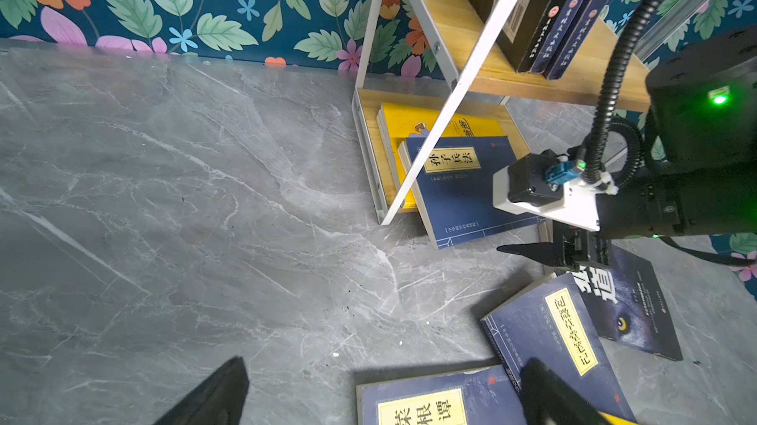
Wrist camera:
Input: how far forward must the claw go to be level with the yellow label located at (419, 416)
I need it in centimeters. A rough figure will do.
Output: 9 cm
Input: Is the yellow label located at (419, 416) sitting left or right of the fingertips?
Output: Right
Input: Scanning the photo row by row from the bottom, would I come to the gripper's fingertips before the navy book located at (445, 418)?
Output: No
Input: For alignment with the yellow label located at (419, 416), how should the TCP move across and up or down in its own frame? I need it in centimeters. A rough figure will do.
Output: Right by 3 cm, down by 19 cm
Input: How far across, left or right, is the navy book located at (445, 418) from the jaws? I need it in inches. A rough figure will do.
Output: Right by 2 in
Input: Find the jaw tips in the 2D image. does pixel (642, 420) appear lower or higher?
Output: Lower
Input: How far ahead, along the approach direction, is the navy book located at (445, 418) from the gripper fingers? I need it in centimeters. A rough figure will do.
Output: 9 cm
